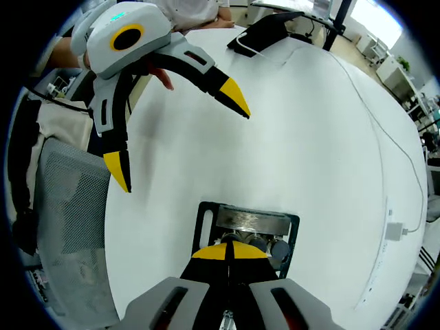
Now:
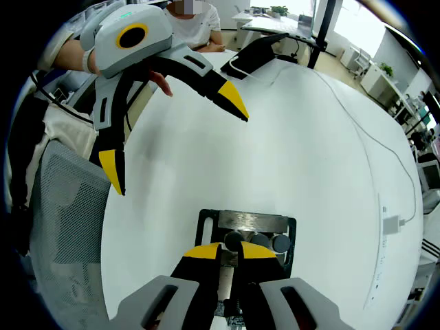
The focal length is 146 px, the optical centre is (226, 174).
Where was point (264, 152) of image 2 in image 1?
[271, 142]
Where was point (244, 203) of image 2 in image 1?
[247, 198]
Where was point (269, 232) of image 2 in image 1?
[269, 234]
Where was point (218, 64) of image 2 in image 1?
[225, 41]
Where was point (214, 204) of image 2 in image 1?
[214, 197]
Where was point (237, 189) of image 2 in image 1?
[240, 182]
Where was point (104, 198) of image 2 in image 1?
[105, 187]
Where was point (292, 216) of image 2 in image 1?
[296, 213]
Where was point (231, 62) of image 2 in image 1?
[238, 39]
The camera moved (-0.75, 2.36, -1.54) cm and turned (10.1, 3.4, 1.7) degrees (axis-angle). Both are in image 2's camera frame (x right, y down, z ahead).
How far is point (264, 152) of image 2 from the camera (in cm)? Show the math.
Match in image 1: (271, 142)
Lens distortion: small
Corrected for the turn = (271, 142) rotated by (-10.1, -3.4, -1.7) degrees = (260, 167)
Shift in y = 167 - 152 = 15 px
Pixels from centre = 167 - 174 = -7 px
Depth = (focal length * move down - pixels from centre * move ahead) / shift = (146 * 2.36 - (-7) * (-1.54)) / 15 = (344.56 - 10.78) / 15 = 333.78 / 15 = 22.3 cm
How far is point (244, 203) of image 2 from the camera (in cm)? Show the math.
Match in image 1: (247, 198)
Lens distortion: small
Corrected for the turn = (247, 198) rotated by (-10.1, -3.4, -1.7) degrees = (240, 225)
Shift in y = 225 - 203 = 22 px
Pixels from centre = 225 - 174 = 51 px
Depth = (focal length * move down - pixels from centre * move ahead) / shift = (146 * 2.36 - 51 * (-1.54)) / 22 = (344.56 - (-78.54)) / 22 = 423.1 / 22 = 19.2 cm
